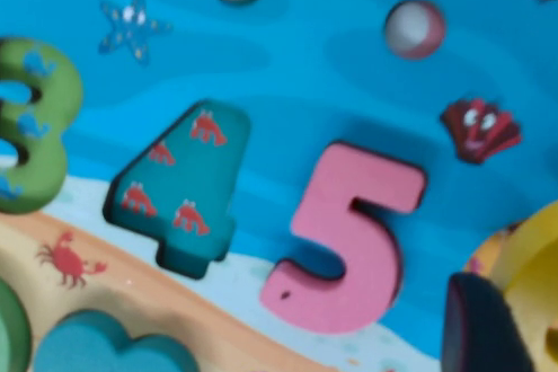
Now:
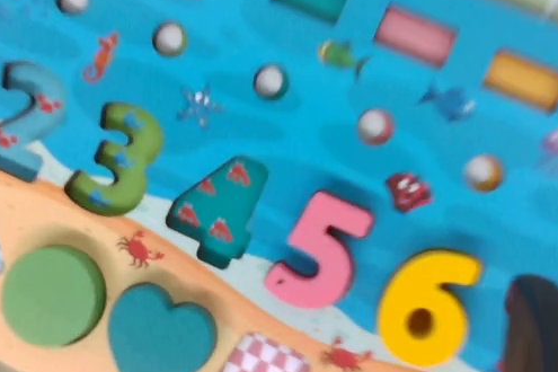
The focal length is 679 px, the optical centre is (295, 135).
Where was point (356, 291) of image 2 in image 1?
[411, 297]
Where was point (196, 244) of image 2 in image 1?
[154, 244]
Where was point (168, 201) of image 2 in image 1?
[103, 182]
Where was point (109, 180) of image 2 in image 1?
[13, 160]
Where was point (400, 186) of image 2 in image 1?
[467, 121]
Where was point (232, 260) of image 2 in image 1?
[211, 265]
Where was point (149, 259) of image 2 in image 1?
[85, 274]
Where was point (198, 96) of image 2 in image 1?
[128, 12]
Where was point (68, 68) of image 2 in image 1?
out of view
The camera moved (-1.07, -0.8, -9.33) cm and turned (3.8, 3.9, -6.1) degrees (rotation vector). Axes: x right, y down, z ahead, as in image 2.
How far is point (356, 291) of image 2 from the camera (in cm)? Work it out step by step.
In image 1: (411, 297)
Lens distortion: small
Corrected for the turn = (411, 297) rotated by (-3.8, -3.9, 6.1) degrees = (345, 353)
Disparity in y = 353 - 291 = 62 px
Pixels from centre = 353 - 135 = 218 px
Depth = (focal length * move down - pixels from centre * move ahead) / disparity = (679 * (-0.8) - 218 * (-9.33)) / 62 = (-543.2 - (-2033.94)) / 62 = 1490.74 / 62 = 24.0 cm
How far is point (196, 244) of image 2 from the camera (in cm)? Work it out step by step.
In image 1: (154, 244)
Lens distortion: small
Corrected for the turn = (154, 244) rotated by (-3.8, -3.9, 6.1) degrees = (89, 274)
Disparity in x = 89 - 196 = -107 px
Pixels from centre = 89 - 295 = -206 px
Depth = (focal length * move right - pixels from centre * move ahead) / disparity = (679 * (-1.07) - (-206) * (-9.33)) / (-107) = (-726.53 - 1921.98) / (-107) = -2648.51 / (-107) = 24.8 cm
